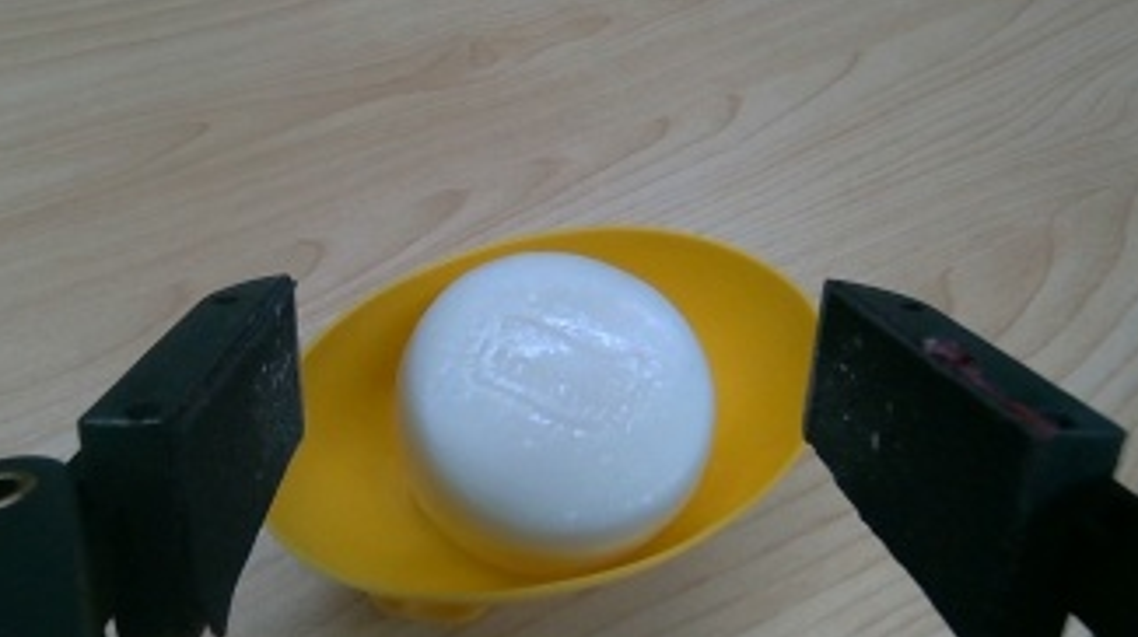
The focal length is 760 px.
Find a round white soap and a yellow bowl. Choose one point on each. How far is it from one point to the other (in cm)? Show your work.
Round white soap: at (558, 404), depth: about 14.7 cm
Yellow bowl: at (348, 519), depth: about 15.8 cm
Gap in the image plane: about 5.0 cm
Depth gap = 15.8 - 14.7 = 1.1 cm
Straight-line distance = sqrt(gap in the image plane^2 + depth gap^2) = sqrt(5.0^2 + 1.1^2) = 5.1 cm
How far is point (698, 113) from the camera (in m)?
0.28
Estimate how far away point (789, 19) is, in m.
0.32
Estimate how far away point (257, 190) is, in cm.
24.7
